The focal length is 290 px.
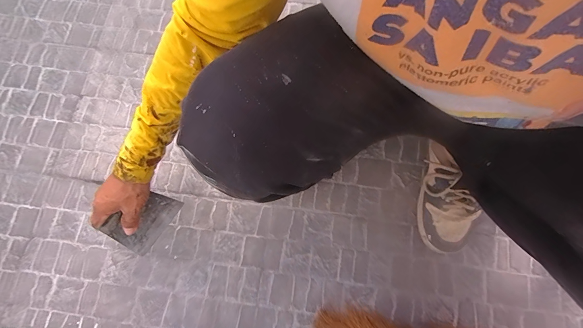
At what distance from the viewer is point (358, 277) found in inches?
21.96

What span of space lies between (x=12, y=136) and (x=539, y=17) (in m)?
0.888

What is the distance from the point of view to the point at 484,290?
54.8 cm

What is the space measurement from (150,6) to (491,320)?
1.002m

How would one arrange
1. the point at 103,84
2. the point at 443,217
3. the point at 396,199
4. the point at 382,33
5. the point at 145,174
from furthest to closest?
the point at 103,84, the point at 396,199, the point at 443,217, the point at 145,174, the point at 382,33

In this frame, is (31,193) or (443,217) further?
(31,193)

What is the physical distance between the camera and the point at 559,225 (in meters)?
0.287

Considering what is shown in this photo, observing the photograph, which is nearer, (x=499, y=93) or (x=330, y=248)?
(x=499, y=93)

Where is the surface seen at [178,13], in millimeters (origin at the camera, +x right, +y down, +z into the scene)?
(-130, -173, 339)

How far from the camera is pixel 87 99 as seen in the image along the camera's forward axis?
2.168ft

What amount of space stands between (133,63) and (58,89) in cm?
17.4

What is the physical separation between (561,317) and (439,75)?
1.991ft

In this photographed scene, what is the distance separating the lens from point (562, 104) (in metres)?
0.222

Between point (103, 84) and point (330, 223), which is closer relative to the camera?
point (330, 223)

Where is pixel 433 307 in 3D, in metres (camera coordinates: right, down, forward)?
(0.265, 0.267, 0.549)

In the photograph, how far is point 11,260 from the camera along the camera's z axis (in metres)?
0.580

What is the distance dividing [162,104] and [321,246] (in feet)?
1.244

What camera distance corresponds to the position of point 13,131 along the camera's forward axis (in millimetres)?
647

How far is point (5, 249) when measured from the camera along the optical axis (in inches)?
23.00

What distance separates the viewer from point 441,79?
0.232 meters

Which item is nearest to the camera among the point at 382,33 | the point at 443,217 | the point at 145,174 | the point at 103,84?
the point at 382,33

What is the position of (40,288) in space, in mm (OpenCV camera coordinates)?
(-484, 240, 567)

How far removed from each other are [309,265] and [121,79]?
590 millimetres
